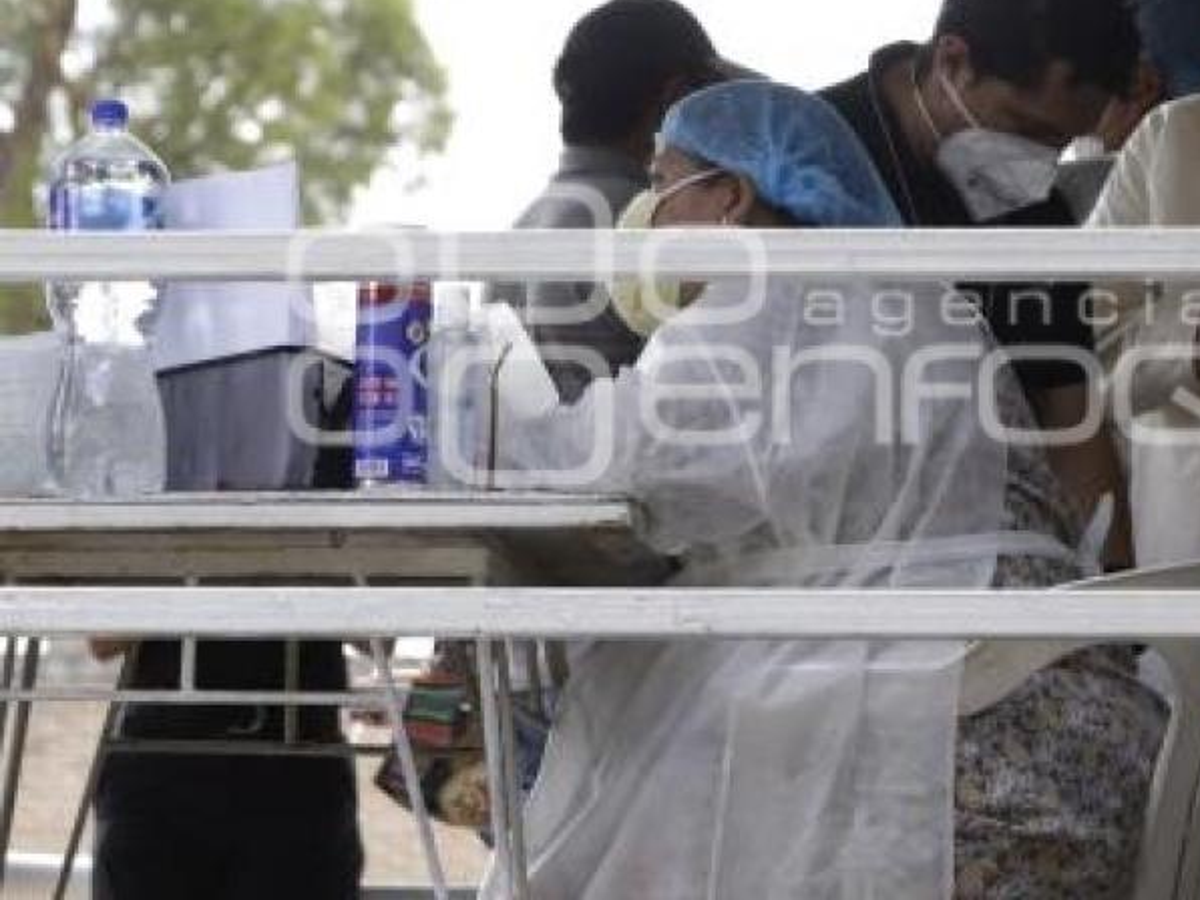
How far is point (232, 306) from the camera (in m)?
5.95
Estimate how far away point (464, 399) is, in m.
5.62
